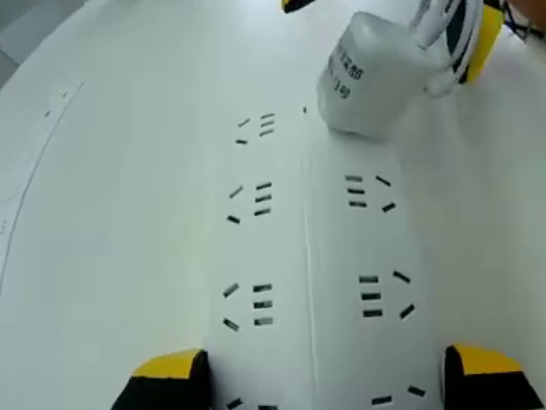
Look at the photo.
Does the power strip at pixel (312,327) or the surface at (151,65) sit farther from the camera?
I think the surface at (151,65).

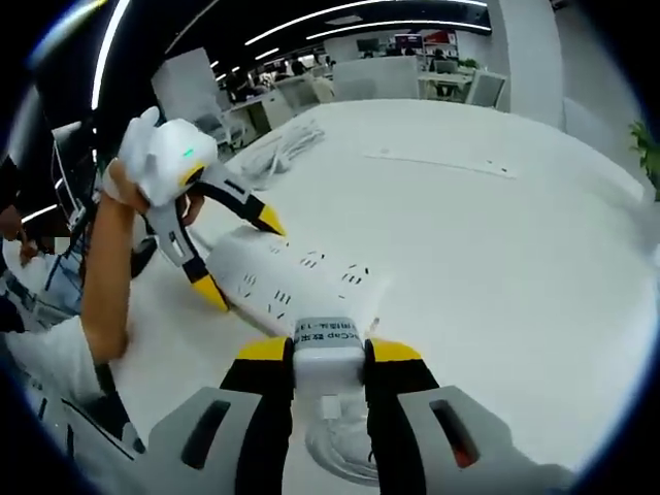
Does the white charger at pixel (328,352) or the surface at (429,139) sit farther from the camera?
I think the surface at (429,139).

